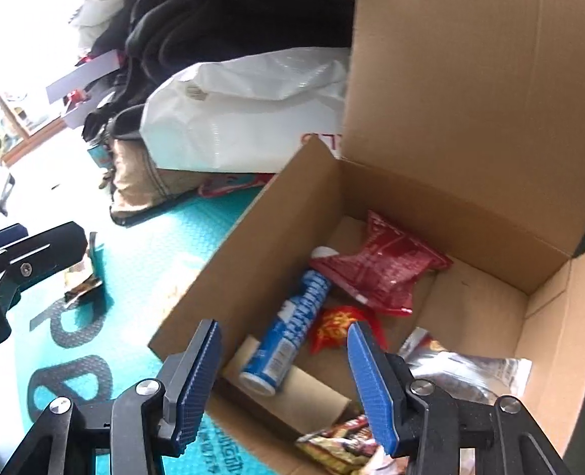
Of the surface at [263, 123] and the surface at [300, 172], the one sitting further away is the surface at [263, 123].
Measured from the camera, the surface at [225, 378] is 9.4 inches away.
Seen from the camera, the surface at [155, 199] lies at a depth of 15.9 inches.
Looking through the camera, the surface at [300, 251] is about 11.3 inches away.
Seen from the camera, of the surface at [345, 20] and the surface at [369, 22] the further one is the surface at [345, 20].
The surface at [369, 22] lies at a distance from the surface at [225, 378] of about 12.3 inches.
